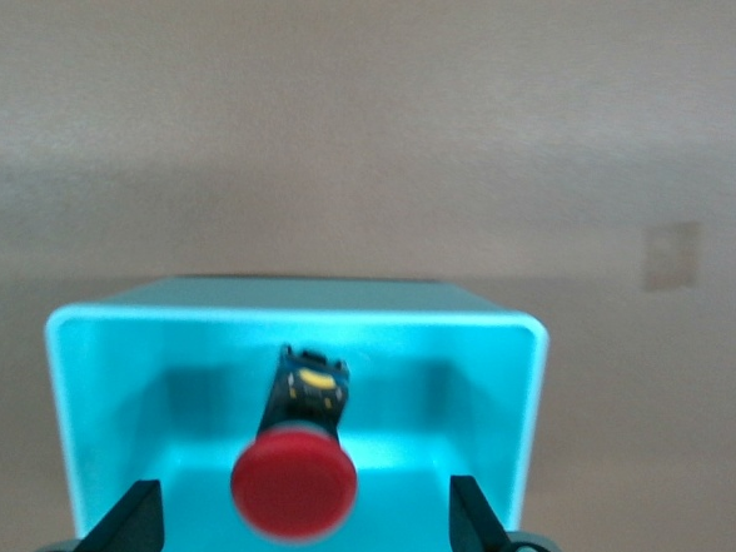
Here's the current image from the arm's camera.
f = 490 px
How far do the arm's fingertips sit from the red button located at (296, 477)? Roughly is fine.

3 centimetres

